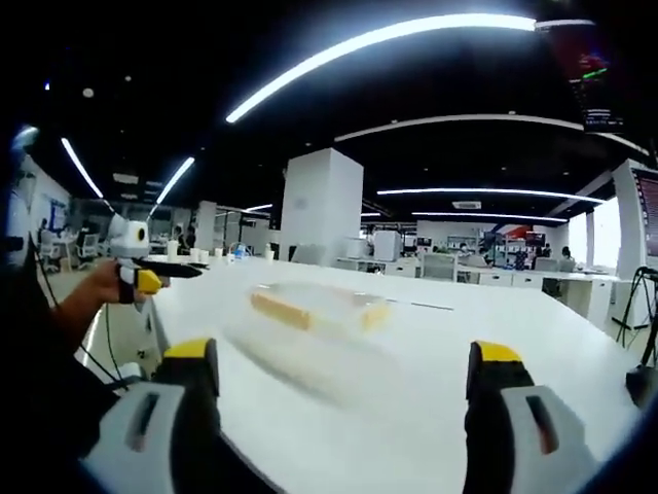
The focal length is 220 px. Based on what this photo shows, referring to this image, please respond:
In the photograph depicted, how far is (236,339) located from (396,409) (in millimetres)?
255

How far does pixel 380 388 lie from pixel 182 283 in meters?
0.691

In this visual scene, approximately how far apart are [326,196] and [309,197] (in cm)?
34.5

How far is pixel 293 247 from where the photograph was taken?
315.2 cm

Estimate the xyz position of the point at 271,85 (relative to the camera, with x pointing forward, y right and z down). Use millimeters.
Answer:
(1782, -748, -1791)

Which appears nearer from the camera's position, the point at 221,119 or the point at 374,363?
the point at 374,363

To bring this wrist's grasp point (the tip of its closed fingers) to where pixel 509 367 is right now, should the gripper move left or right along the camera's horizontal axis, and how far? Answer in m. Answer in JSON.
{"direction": "right", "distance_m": 0.063}

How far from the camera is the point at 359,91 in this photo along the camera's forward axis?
210.5 centimetres

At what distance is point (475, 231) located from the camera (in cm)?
503.7

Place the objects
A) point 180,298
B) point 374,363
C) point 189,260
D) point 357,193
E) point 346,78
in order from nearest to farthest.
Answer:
point 374,363 < point 180,298 < point 189,260 < point 346,78 < point 357,193

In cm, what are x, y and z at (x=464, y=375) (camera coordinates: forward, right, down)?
(21.2, 15.9, 16.1)

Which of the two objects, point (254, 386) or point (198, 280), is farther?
point (198, 280)

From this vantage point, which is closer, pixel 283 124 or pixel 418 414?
pixel 418 414

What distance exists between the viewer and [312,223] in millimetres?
3428

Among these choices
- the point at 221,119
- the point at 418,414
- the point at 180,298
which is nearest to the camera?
the point at 418,414

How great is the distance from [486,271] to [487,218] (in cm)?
396.8

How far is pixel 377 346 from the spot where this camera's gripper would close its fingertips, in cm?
22.4

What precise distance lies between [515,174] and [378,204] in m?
3.605

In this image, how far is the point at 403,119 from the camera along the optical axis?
2560 millimetres

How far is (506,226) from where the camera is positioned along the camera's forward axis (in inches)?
190.40

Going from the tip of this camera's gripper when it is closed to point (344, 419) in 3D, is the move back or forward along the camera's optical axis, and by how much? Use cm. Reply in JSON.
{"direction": "forward", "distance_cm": 2.6}

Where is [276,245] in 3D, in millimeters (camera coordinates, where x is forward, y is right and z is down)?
(4048, -1236, -85)

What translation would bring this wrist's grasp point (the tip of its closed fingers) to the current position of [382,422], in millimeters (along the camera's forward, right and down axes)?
(21, 27, 101)

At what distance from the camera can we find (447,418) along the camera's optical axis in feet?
0.461

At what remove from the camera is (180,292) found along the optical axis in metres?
0.475

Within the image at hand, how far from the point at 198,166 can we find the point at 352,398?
5418 millimetres

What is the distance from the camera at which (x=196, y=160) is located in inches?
144.64
